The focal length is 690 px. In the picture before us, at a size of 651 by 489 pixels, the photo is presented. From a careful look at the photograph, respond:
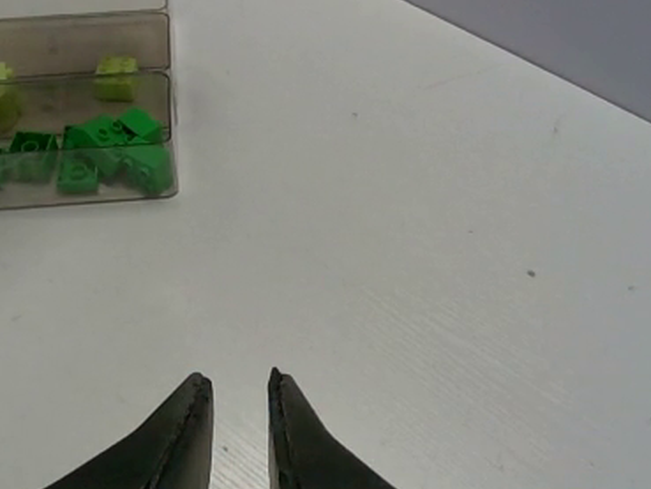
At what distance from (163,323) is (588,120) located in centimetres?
41.4

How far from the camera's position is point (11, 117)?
0.581 m

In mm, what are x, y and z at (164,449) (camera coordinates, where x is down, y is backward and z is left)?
(29, -96, 23)

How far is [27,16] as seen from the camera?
660 mm

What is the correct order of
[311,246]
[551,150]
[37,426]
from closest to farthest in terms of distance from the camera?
[37,426] < [311,246] < [551,150]

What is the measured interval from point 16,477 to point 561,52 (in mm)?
574

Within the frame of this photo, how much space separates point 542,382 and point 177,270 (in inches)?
10.55

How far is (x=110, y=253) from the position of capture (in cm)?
51.0

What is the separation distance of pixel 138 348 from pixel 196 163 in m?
0.178

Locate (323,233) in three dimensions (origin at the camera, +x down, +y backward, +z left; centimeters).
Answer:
(-0.7, -53.7, 0.2)

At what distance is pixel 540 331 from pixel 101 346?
0.308 meters

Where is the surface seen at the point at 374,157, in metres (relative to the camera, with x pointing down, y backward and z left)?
(-0.071, -0.592, -0.040)

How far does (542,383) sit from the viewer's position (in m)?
0.471

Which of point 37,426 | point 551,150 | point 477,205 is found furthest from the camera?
point 551,150

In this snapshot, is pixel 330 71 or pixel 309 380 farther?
pixel 330 71

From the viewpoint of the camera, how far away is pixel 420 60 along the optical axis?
675 millimetres

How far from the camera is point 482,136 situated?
2.025 feet

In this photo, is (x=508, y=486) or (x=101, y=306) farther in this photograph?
(x=101, y=306)

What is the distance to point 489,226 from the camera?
1.817 ft

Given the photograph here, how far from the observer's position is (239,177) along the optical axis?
567mm

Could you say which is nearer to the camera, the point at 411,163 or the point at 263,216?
the point at 263,216

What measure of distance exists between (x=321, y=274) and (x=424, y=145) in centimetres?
16.3

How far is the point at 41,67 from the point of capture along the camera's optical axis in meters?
0.629
